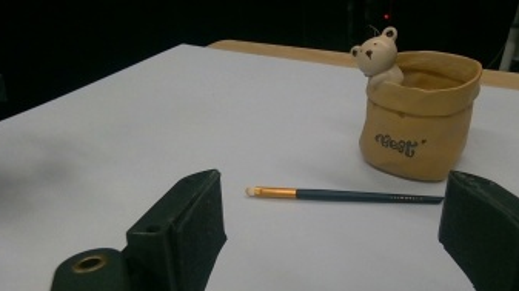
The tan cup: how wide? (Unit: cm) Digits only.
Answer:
7.3
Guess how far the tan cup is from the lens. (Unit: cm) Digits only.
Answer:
22.3
